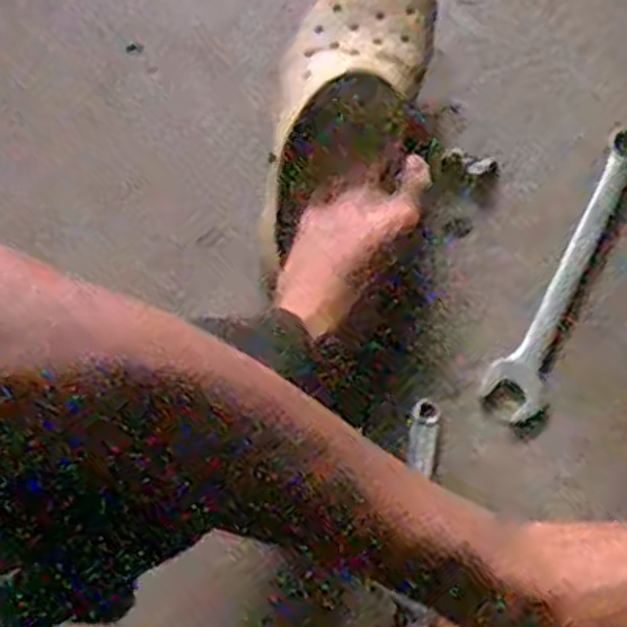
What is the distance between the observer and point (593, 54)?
2.625 ft

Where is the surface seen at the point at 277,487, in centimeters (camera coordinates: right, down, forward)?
(-1.2, 5.5, 28.1)

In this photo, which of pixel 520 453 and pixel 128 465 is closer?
pixel 128 465

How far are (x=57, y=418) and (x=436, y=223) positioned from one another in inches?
18.06

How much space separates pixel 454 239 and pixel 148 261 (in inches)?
8.93

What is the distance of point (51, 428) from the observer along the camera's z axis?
0.235 meters

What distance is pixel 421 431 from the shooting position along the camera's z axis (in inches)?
23.97

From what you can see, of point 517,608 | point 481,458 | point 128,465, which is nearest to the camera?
point 128,465

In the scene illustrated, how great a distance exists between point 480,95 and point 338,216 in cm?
23.9

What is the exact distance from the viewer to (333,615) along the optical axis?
29.7 cm

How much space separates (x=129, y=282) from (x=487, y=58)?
1.265 feet

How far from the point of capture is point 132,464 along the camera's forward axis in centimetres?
25.6

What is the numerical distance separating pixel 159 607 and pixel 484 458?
1.231 feet

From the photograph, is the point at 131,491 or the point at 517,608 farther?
the point at 517,608

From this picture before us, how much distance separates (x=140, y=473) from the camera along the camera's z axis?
0.847 ft

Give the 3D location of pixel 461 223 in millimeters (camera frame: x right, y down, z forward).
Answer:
(112, -68, 673)

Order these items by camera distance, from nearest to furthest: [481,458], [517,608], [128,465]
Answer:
[128,465]
[517,608]
[481,458]

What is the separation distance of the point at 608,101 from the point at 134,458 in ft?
2.132

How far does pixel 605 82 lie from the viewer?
78.7cm

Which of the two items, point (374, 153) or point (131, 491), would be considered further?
point (374, 153)

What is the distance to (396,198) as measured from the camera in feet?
2.026

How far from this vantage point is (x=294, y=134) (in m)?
0.624

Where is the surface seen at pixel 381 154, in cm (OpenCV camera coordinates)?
(4.8, -11.2, 62.4)
